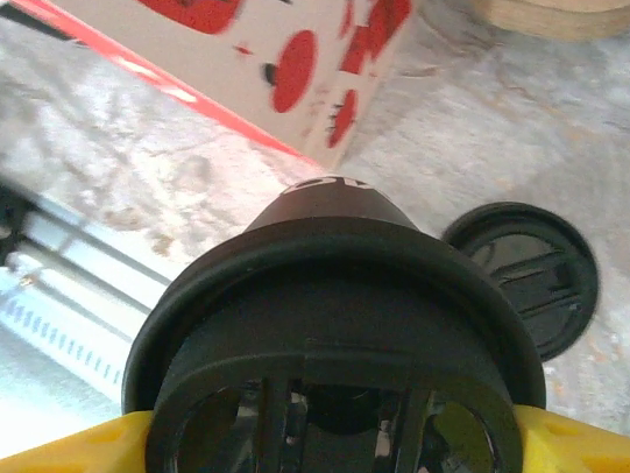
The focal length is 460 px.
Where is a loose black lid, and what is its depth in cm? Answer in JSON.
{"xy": [529, 275], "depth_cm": 23.1}
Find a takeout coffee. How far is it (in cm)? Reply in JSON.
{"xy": [333, 367], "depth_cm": 6.9}
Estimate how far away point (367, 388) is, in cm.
7.6
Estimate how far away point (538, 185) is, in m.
0.28
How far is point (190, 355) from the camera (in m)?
0.08
